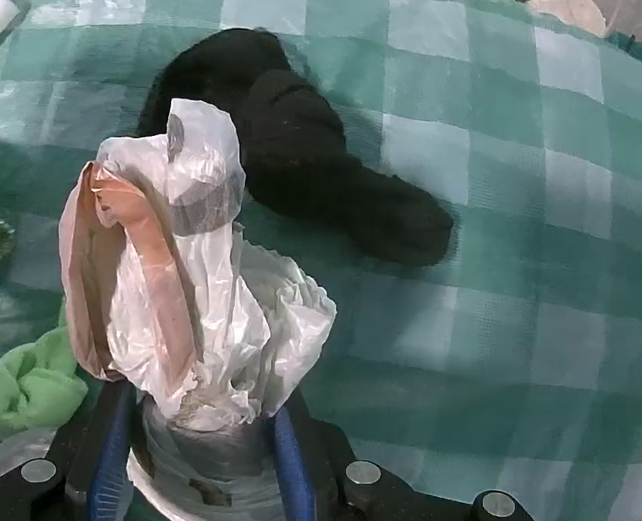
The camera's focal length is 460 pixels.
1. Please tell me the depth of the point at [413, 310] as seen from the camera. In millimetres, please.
165 mm.
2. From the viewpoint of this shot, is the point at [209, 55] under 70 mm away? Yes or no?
No.
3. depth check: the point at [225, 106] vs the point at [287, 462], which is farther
The point at [225, 106].
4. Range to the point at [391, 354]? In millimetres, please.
163 mm.
